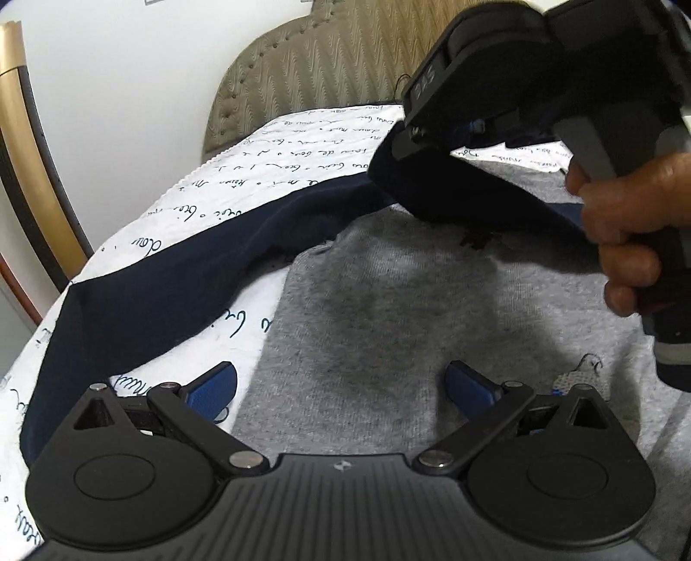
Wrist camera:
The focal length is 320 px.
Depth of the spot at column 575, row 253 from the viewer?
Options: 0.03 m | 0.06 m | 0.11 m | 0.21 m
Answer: 0.21 m
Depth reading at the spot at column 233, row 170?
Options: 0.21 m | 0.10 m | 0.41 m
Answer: 0.41 m
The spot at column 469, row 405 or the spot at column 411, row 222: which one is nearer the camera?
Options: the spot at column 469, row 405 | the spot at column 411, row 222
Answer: the spot at column 469, row 405
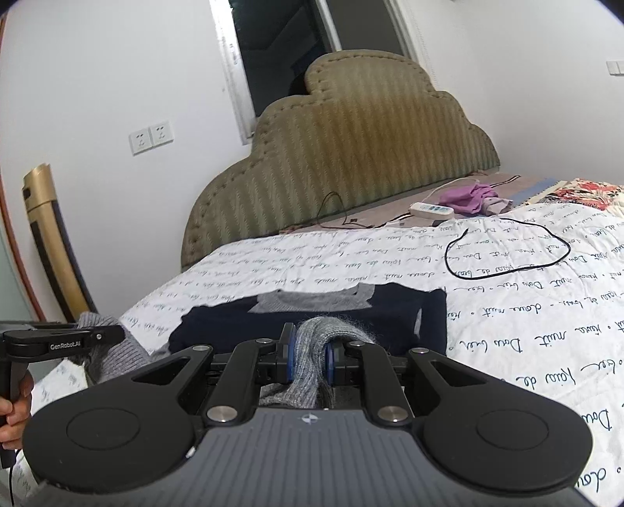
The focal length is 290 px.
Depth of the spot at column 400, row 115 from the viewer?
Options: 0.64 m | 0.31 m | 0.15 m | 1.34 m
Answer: 1.34 m
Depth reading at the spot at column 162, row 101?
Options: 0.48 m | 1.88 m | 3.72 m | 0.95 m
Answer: 0.95 m
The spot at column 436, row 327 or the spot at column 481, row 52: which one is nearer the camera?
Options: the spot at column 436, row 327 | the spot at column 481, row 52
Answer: the spot at column 436, row 327
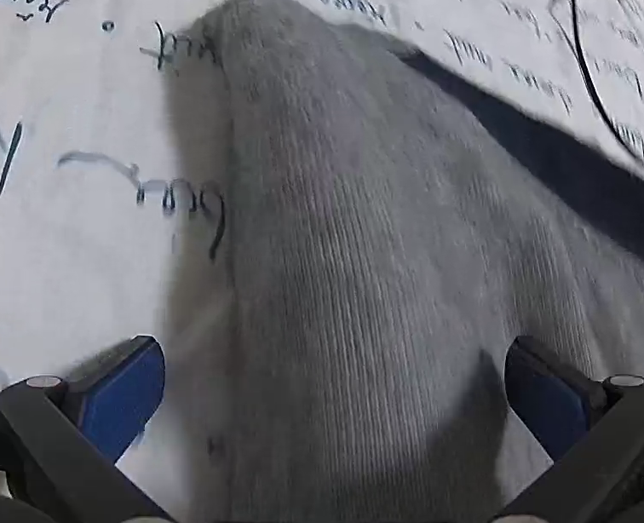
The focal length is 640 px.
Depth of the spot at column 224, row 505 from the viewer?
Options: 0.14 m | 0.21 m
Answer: 0.14 m
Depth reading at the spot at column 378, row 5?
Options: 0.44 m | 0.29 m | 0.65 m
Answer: 0.29 m
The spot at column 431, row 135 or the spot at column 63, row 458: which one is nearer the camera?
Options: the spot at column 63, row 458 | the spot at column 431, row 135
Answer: the spot at column 63, row 458
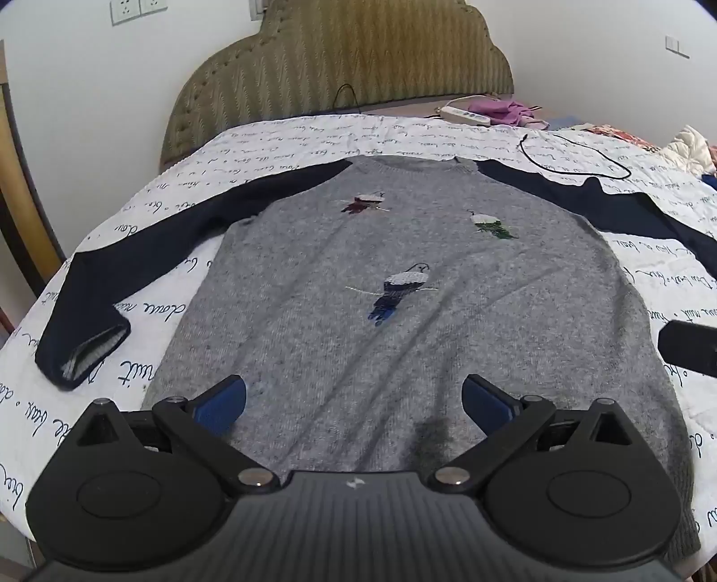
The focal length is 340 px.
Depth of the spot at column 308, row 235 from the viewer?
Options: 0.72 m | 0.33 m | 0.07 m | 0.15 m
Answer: 0.33 m
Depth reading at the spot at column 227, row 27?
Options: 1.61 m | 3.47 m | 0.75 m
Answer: 0.75 m
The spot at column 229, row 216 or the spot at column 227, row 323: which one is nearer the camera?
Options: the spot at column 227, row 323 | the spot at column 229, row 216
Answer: the spot at column 227, row 323
